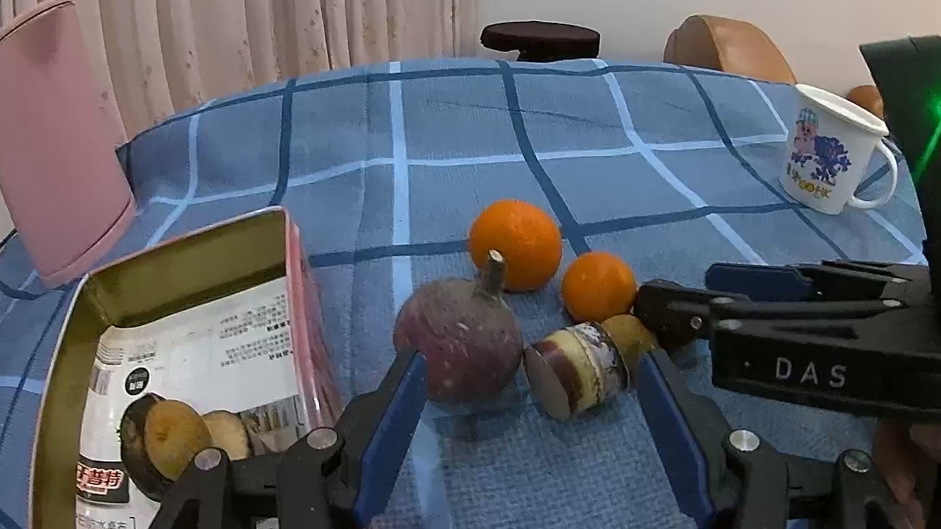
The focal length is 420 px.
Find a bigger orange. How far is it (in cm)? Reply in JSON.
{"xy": [517, 244], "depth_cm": 19.3}
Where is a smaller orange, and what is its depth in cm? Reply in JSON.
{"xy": [598, 286], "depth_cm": 18.4}
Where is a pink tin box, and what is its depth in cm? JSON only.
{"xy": [188, 271], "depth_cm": 17.4}
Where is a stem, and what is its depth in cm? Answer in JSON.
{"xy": [495, 273], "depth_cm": 14.8}
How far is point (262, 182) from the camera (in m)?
0.294
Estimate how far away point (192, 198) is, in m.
0.277
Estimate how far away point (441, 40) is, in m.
1.992
